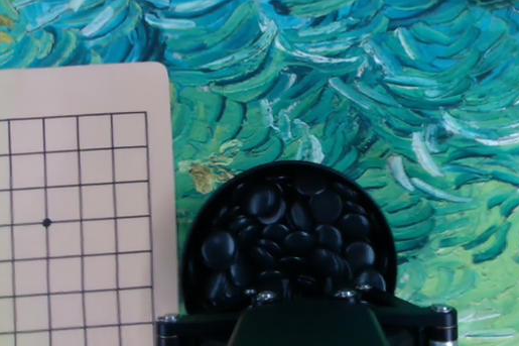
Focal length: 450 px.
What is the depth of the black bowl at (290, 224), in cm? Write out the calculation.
Real size ≈ 12.4 cm
Edges: (185, 244), (386, 222)
Size in pixels = sqrt((386 - 185)^2 + (244 - 222)^2) = 202 px
Distance from the camera = focal length * real size / size in pixels = 450 * 12.4 / 202 = 27.6 cm
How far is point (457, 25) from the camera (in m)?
0.333
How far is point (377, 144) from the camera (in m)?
0.325
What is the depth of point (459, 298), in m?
0.325
